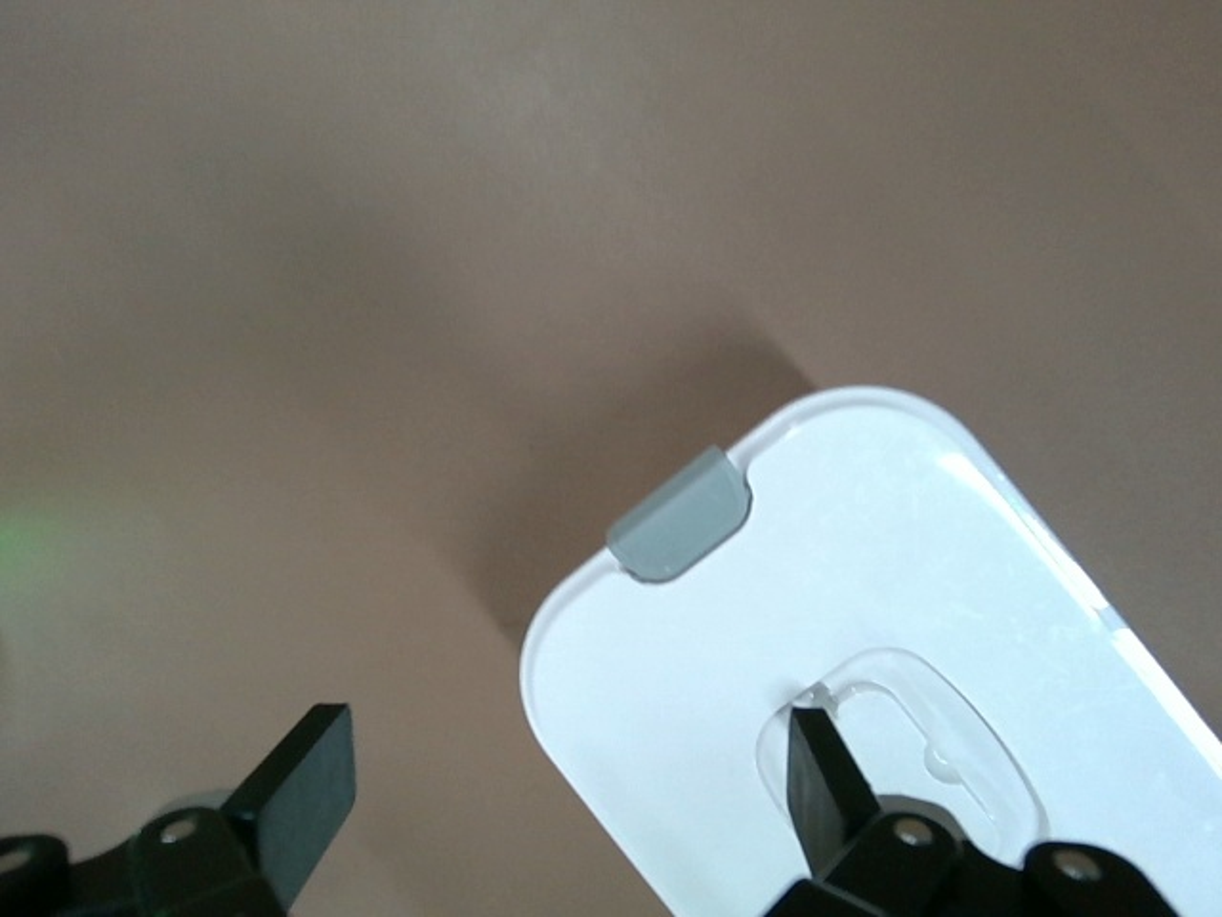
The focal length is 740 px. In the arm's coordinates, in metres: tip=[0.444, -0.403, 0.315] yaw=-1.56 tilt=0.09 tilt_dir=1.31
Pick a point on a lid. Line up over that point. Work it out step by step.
Lid: pixel (850, 562)
Where the gripper would land: (628, 584)
Offset right in the picture ~ 0.096 m
Offset up in the picture ~ 0.011 m
Picture right, in the arm's axes = (cos(yaw), sin(yaw)) = (cos(-1.56), sin(-1.56)) = (0.011, -1.000)
Picture up, in the arm's axes = (-sin(yaw), cos(yaw)) = (1.000, 0.011)
Move = offset right * picture right + offset up * picture up = 0.096 * (0.011, -1.000) + 0.011 * (1.000, 0.011) = (0.012, -0.096) m
Target = tip + move = (0.444, -0.403) + (0.012, -0.096) = (0.456, -0.499) m
Length of the move = sqrt(0.012**2 + (-0.096)**2) = 0.097 m
Lined up before the move (within 0.02 m)? 0.097 >= 0.02, so no
